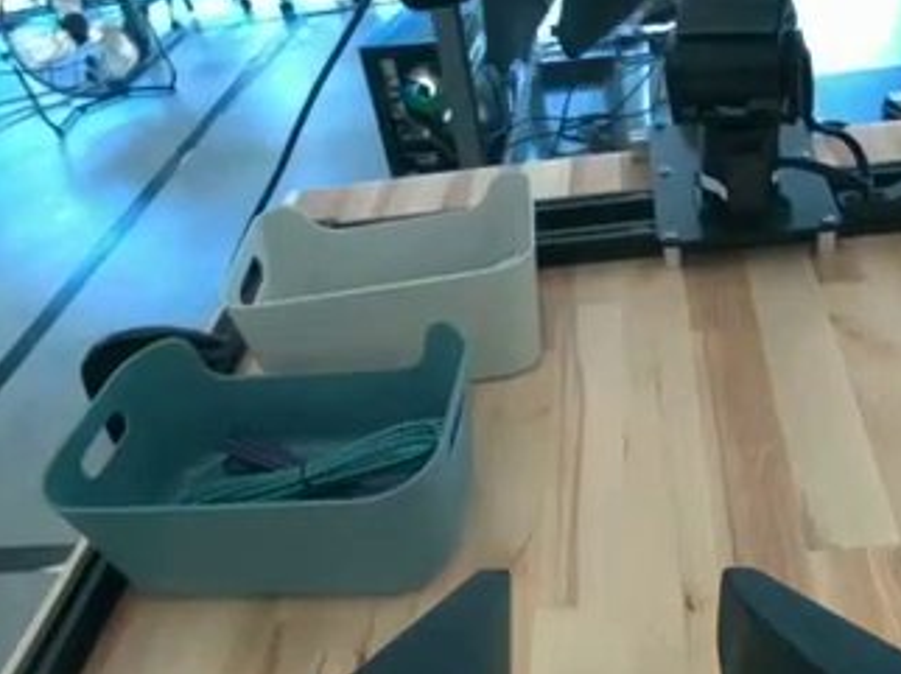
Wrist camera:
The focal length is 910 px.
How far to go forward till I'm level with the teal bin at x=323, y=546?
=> 294 mm
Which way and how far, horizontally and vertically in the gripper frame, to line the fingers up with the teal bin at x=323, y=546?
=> Left 113 mm; down 130 mm
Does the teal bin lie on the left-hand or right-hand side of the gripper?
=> Left
